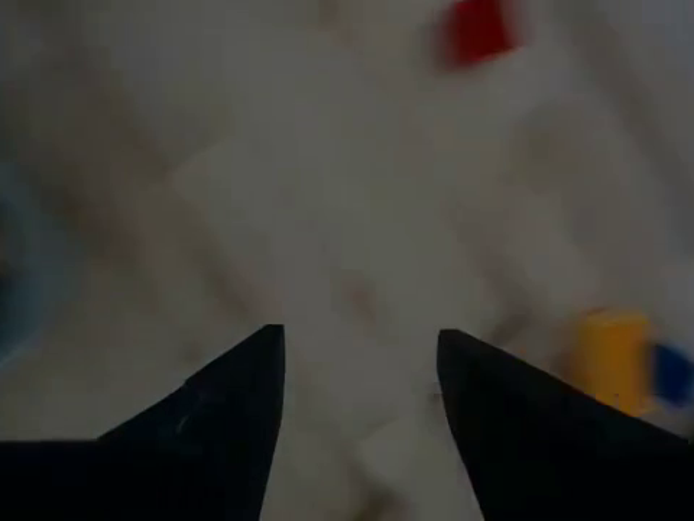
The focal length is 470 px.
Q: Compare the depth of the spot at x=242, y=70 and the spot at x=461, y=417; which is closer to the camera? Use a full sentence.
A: In this photo, of the spot at x=242, y=70 and the spot at x=461, y=417, the one closer to the camera is the spot at x=461, y=417.
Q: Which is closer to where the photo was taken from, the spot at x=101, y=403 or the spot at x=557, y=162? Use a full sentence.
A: When the spot at x=101, y=403 and the spot at x=557, y=162 are compared by distance to the camera, the closer is the spot at x=101, y=403.
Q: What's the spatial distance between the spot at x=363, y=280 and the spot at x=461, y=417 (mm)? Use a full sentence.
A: Measured in 3D, the distance from the spot at x=363, y=280 to the spot at x=461, y=417 is 181 mm.
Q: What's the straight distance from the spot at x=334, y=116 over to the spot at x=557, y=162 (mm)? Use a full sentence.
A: The estimated distance from the spot at x=557, y=162 to the spot at x=334, y=116 is 143 mm.
